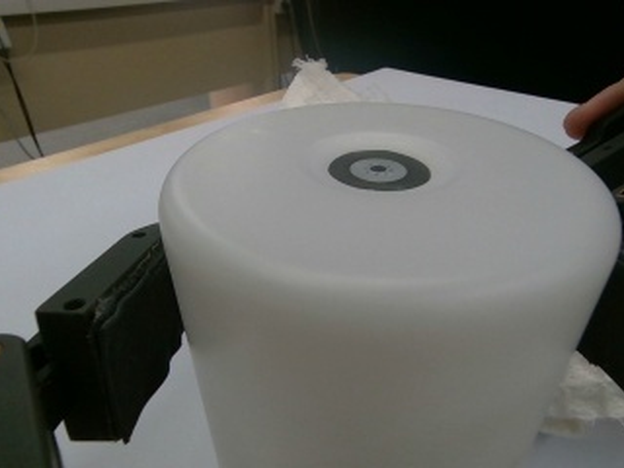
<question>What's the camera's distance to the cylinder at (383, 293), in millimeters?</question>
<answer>48 millimeters, roughly.</answer>
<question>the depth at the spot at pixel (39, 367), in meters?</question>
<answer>About 0.069 meters from the camera.</answer>
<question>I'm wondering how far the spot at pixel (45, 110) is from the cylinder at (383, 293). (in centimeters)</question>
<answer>Around 162.4 centimeters.</answer>
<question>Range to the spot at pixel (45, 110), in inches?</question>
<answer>Approximately 53.9 inches.</answer>
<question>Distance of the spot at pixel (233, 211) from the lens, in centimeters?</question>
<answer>It's 6.0 centimeters away.</answer>
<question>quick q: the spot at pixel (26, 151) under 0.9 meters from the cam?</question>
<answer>no</answer>
